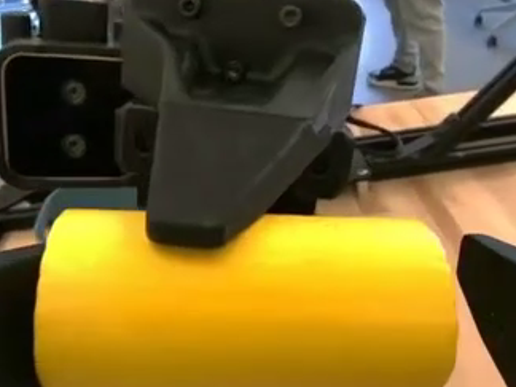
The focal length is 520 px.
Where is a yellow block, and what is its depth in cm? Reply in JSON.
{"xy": [306, 314], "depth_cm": 7.4}
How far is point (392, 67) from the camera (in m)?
2.445
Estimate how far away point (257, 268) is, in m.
0.076
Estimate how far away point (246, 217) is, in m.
0.078
